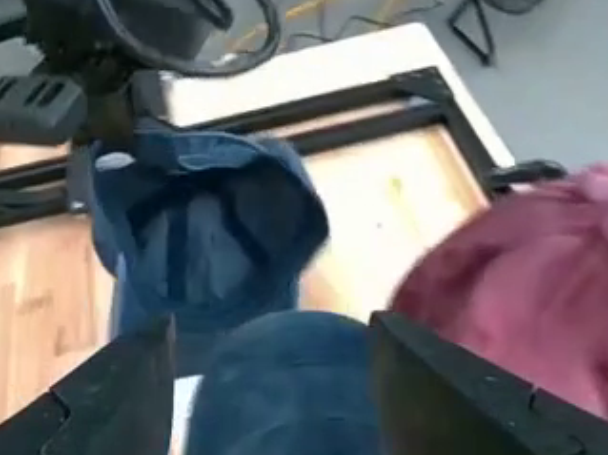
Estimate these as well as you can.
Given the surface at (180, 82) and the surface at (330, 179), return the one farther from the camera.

the surface at (180, 82)

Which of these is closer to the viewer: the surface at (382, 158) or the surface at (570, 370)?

the surface at (570, 370)

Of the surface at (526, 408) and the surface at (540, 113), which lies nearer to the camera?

the surface at (526, 408)

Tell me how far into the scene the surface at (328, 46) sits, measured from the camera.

31.8 inches

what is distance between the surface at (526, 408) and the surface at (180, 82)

30.0 inches

